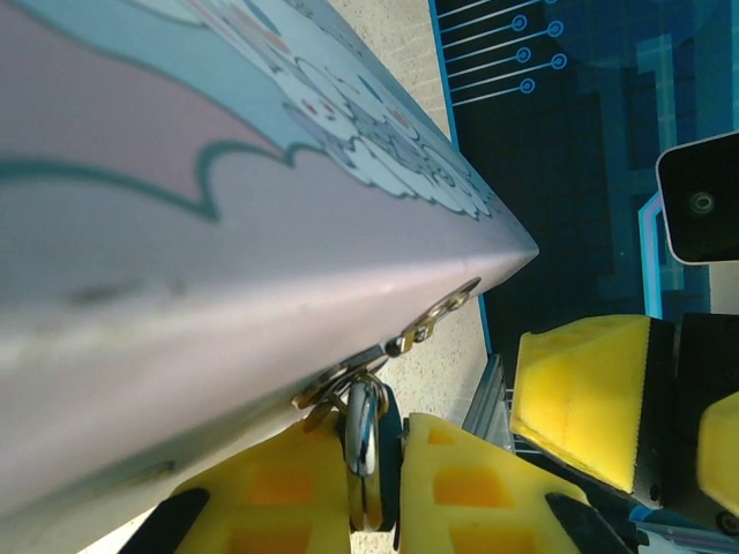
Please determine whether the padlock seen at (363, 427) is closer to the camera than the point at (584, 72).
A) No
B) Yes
B
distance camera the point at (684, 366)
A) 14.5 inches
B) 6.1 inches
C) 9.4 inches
B
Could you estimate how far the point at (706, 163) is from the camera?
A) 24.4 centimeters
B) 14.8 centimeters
B
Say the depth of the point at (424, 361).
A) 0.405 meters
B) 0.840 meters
A
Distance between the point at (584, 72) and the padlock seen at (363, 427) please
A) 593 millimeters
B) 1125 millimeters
A
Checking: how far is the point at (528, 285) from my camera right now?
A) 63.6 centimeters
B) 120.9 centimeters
A
